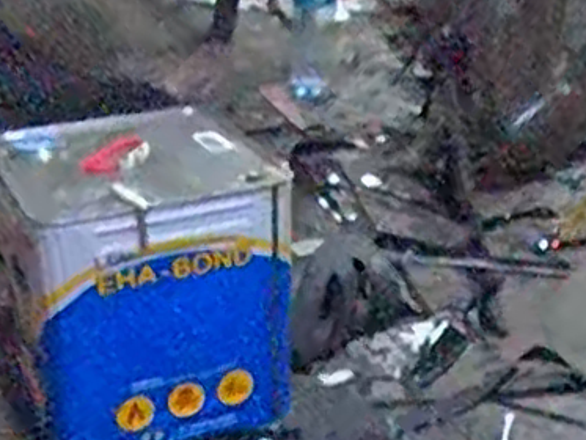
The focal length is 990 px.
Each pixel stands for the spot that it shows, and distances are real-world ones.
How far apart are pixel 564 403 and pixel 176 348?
41.9cm

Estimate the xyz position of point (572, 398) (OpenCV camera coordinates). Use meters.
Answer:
(0.297, 0.189, 1.030)

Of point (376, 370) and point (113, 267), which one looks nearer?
point (113, 267)

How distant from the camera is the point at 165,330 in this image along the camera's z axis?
89.3 centimetres

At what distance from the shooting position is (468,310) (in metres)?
1.168

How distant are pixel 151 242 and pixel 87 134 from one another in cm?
17.8

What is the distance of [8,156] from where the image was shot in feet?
3.162

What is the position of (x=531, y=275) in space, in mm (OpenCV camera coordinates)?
(308, 72, 1263)

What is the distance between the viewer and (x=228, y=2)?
224.8cm

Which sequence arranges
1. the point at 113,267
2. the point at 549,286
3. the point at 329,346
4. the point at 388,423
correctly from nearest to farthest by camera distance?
the point at 113,267
the point at 388,423
the point at 329,346
the point at 549,286

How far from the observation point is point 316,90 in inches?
72.37

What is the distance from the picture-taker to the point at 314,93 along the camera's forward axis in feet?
6.014

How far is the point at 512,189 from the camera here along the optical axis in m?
1.422

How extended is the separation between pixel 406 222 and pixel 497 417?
0.448 m

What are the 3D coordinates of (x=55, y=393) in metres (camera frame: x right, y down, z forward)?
(-0.210, 0.154, 0.873)

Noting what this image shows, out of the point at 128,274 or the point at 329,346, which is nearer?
the point at 128,274

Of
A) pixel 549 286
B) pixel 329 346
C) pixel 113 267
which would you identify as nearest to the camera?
pixel 113 267

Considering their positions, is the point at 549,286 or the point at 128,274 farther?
the point at 549,286

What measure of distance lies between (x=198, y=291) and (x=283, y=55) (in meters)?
1.176

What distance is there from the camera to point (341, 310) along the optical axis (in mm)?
1108

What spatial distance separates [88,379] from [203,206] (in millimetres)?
187

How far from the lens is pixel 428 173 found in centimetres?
146.3

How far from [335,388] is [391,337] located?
0.418 feet
